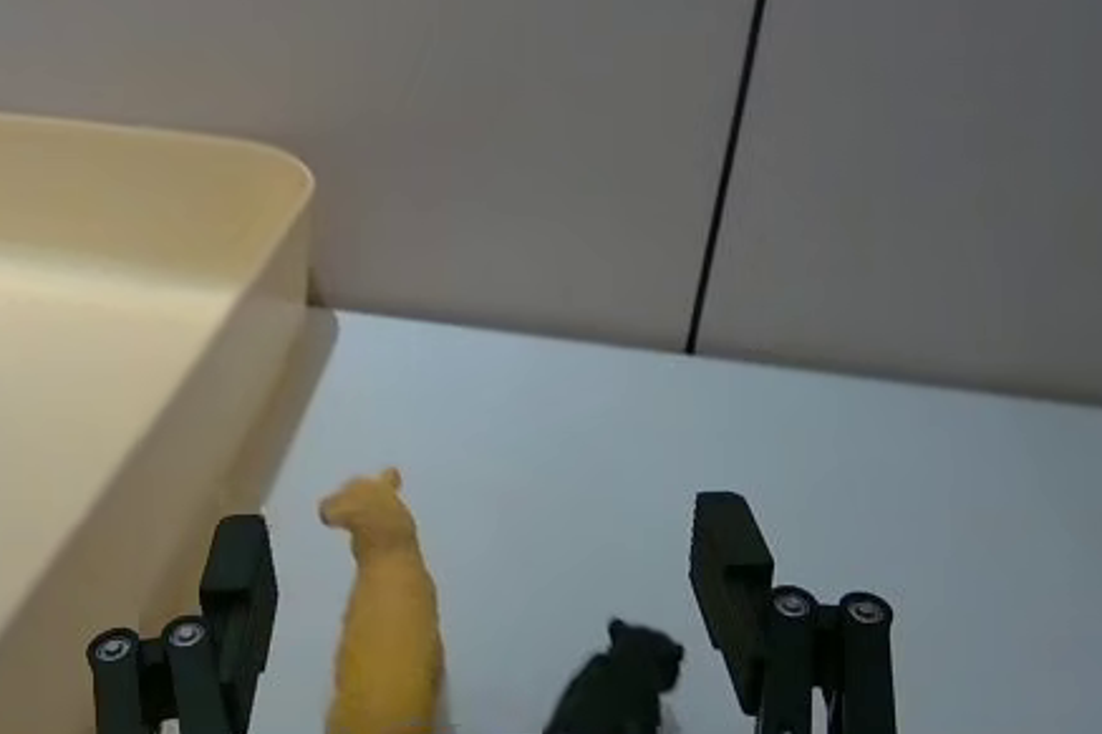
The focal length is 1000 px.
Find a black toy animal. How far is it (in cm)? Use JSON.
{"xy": [621, 684], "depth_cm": 30.7}
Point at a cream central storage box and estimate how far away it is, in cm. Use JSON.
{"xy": [160, 198], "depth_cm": 46.3}
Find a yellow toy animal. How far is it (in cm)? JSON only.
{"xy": [384, 616], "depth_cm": 25.7}
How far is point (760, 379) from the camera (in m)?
0.453
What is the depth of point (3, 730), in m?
0.222
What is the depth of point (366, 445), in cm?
40.2
